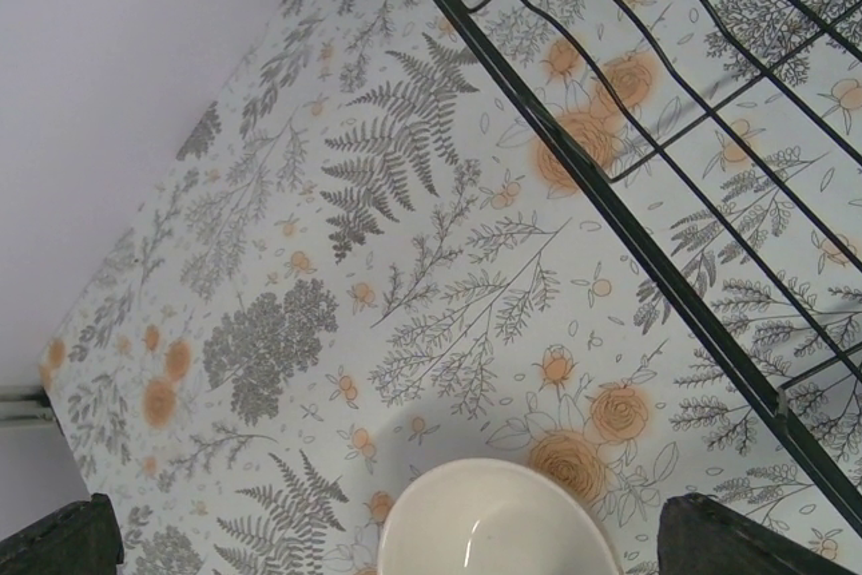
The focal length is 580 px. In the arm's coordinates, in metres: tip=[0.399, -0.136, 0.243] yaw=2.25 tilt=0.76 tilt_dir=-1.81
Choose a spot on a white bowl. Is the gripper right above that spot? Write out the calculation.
White bowl: at (499, 571)
Going straight down, the gripper lands at: (619, 441)
Error right in the image ≈ -0.064 m
Error up in the image ≈ -0.069 m
Image right, in the arm's axes = (cos(yaw), sin(yaw)) = (cos(2.25), sin(2.25)) = (-0.628, 0.778)
Image up, in the arm's axes = (-sin(yaw), cos(yaw)) = (-0.778, -0.628)
Move = error right · image right + error up · image up = -0.064 · (-0.628, 0.778) + (-0.069) · (-0.778, -0.628) = (0.094, -0.006) m
New position = tip + move = (0.399, -0.136) + (0.094, -0.006) = (0.493, -0.142) m
Distance to move = √(0.094² + (-0.006)²) = 0.094 m
Lined up (within 0.02 m)? 0.094 ≥ 0.02, so no
